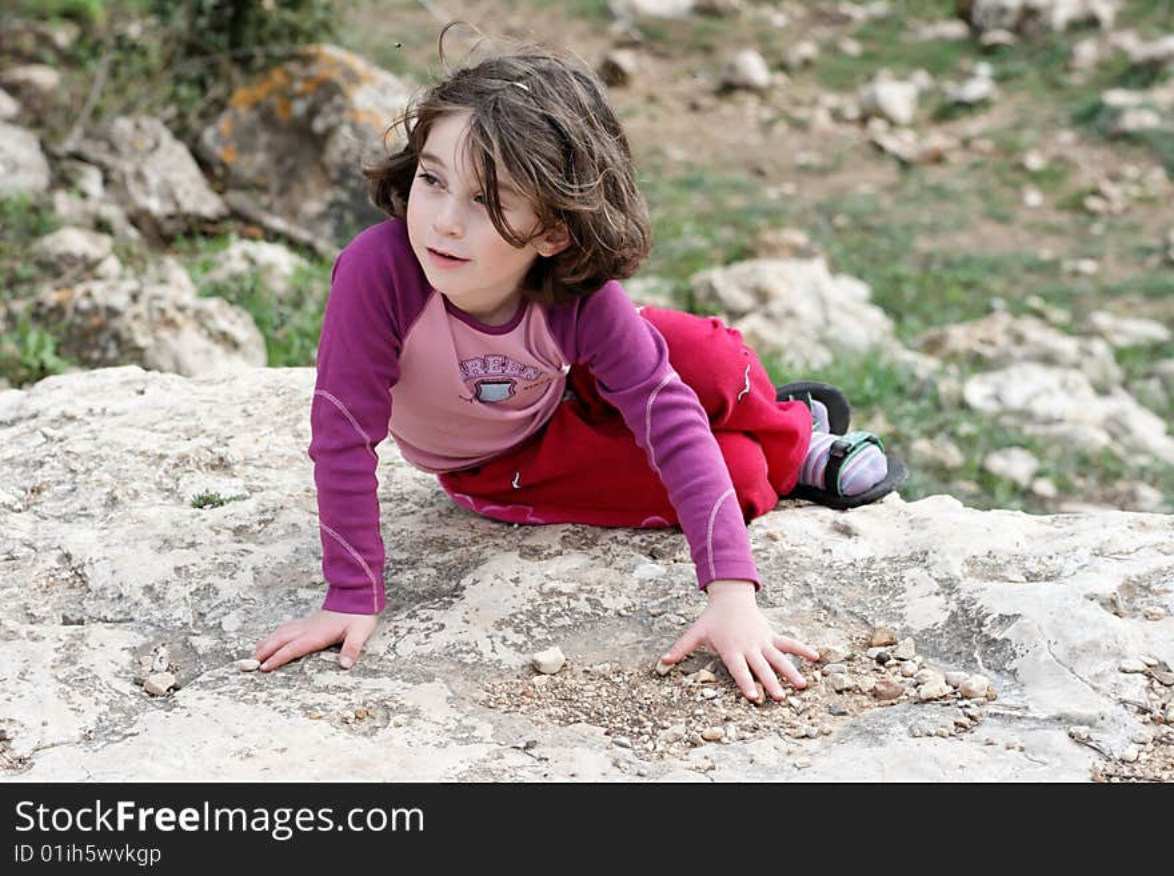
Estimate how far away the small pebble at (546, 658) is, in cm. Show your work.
Edge pixels: (530, 661), (567, 661)
Real size ≈ 6.0 cm
Size in pixels = 567 - 530 = 37 px
Focal length ≈ 1370 px
Distance = focal length · real size / size in pixels = 1370 · 6.0 / 37 = 222.2 cm
